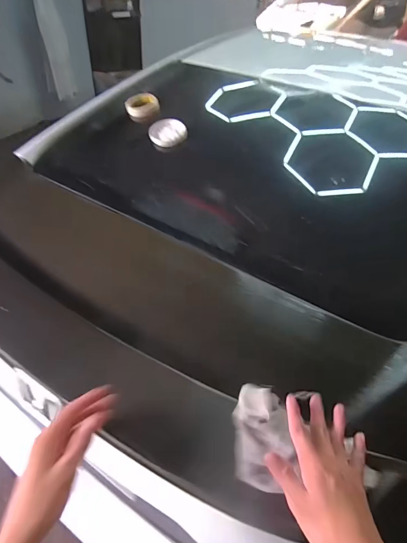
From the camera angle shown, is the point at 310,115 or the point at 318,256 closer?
the point at 318,256

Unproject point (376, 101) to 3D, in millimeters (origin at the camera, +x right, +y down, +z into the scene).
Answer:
(994, -978, 1946)

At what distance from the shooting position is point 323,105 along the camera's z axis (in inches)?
81.00

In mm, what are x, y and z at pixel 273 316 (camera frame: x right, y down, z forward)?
(159, 101, 767)

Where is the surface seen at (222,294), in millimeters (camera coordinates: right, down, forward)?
(44, 54, 788)

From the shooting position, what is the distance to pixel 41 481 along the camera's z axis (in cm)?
33.5

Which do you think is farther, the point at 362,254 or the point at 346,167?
the point at 346,167

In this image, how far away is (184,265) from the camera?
2.532ft

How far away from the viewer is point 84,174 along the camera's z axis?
952mm

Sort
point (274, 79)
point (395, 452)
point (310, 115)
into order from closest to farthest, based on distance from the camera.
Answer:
1. point (395, 452)
2. point (310, 115)
3. point (274, 79)

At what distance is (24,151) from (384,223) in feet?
3.17

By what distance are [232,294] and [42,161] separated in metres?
0.67

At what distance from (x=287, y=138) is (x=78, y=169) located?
1434 mm

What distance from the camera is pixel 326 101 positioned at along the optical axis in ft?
6.81

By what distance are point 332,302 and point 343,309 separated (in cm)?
2.4

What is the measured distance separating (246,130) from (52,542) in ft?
6.89

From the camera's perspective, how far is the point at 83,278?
2.200 feet

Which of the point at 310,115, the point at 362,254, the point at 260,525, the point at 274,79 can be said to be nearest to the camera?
the point at 260,525

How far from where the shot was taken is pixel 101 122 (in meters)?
1.07

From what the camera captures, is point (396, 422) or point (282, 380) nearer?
point (396, 422)

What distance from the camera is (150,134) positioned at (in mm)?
924

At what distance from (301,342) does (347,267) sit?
186 mm

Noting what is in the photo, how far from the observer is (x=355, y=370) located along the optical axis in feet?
2.19
